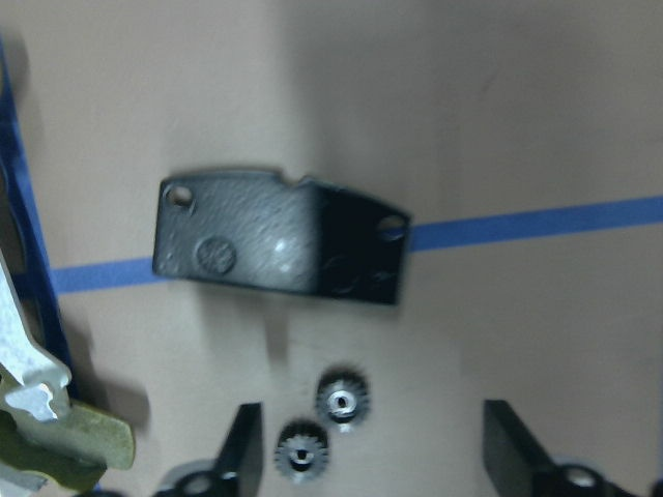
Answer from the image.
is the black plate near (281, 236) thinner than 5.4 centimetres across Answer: yes
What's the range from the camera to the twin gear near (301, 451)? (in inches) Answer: 8 inches
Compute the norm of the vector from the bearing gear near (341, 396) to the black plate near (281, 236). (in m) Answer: 0.07 metres
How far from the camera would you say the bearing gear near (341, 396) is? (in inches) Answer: 7 inches
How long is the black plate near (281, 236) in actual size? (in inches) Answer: 3 inches
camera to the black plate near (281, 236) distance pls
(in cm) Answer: 17 centimetres
